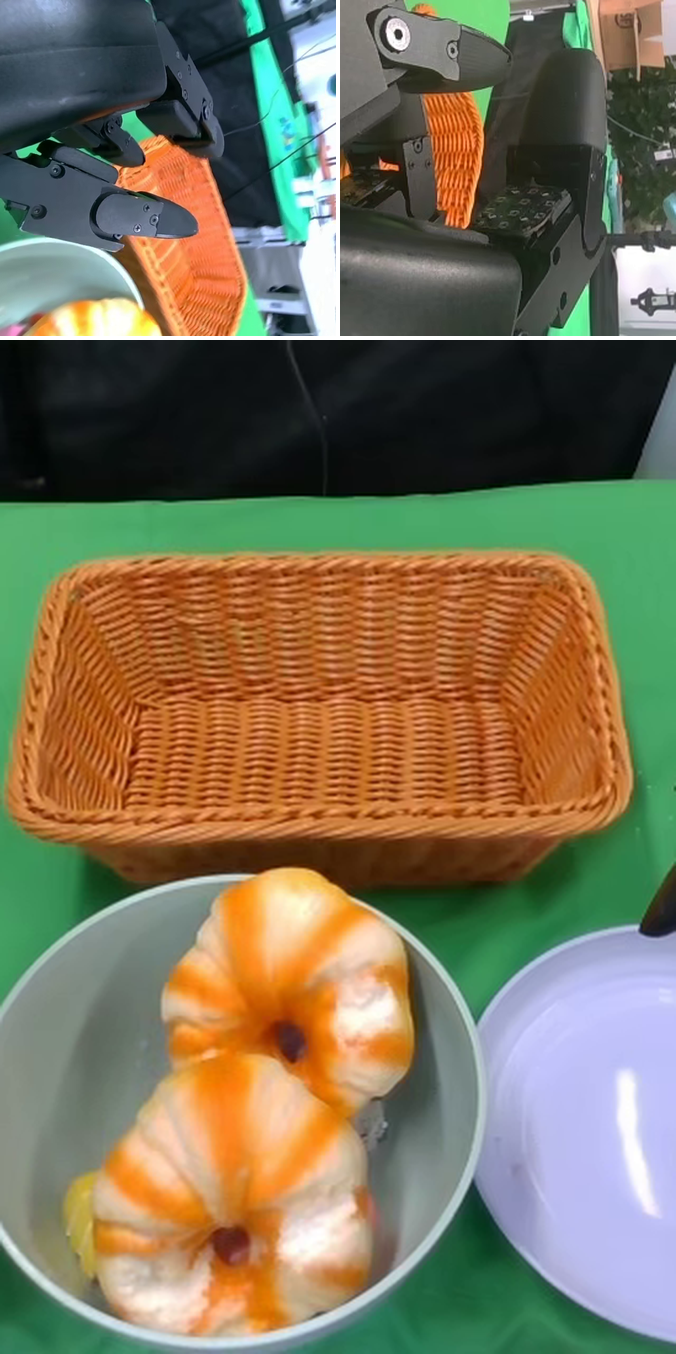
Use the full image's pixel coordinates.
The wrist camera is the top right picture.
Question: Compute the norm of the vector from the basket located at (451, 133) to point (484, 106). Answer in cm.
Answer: 27 cm

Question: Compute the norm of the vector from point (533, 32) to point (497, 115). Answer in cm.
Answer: 30 cm

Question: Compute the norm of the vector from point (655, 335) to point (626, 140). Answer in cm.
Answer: 315 cm

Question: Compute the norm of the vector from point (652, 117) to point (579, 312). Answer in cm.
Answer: 384 cm

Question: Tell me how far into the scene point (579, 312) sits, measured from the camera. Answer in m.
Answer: 1.04 m.

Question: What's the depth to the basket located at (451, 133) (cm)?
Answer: I'd estimate 54 cm.

